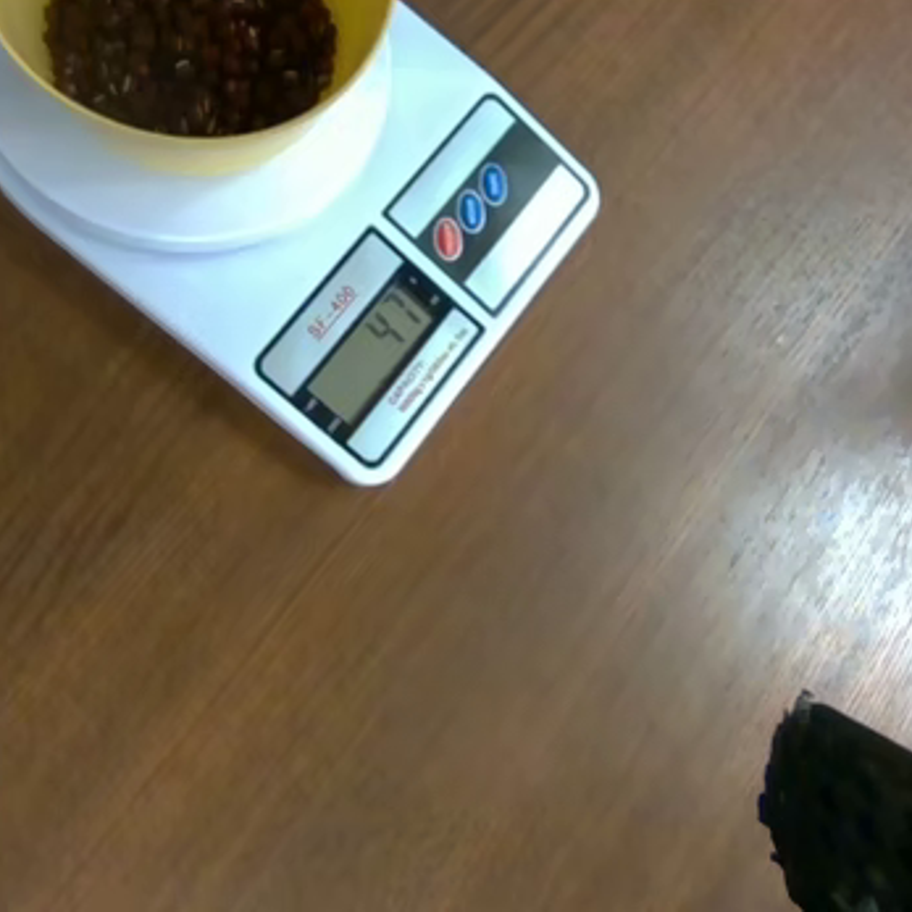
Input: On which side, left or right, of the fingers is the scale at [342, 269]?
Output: left
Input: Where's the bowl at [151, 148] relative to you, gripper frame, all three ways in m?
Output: left: 0.067m, then up: 0.040m, then forward: 0.182m
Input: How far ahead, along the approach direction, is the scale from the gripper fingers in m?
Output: roughly 0.224m
